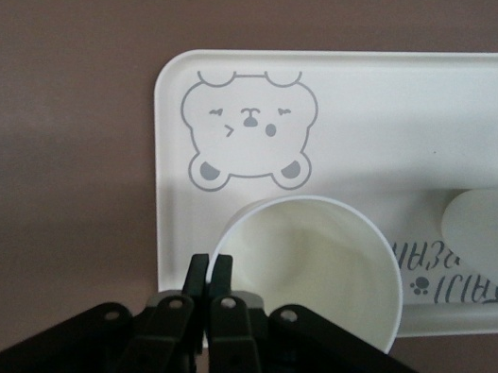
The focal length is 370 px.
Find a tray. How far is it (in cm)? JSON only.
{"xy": [388, 134], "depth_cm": 28.4}
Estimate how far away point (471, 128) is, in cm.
28.8
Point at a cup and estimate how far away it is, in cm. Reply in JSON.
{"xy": [307, 250], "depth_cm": 22.0}
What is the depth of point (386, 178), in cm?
28.6
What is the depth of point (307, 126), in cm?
27.9
